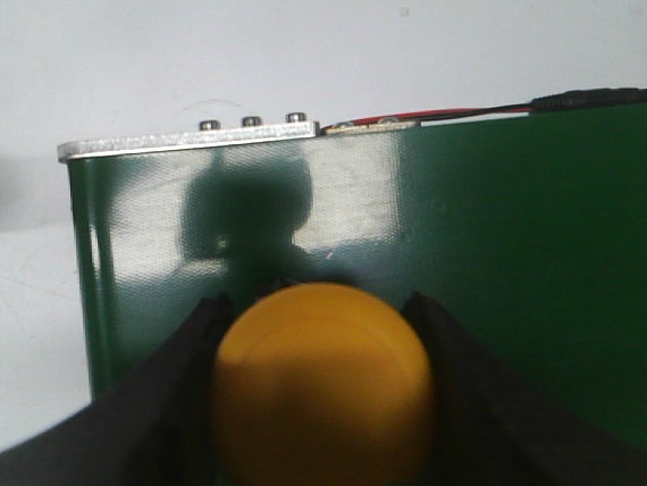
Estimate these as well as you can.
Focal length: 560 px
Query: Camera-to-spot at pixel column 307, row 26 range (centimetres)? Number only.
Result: 24.3
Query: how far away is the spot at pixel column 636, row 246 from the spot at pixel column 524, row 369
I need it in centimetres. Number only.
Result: 5.5
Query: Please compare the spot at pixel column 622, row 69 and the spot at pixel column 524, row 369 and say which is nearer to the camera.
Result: spot at pixel column 524, row 369
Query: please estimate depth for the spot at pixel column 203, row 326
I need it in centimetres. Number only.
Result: 10.8
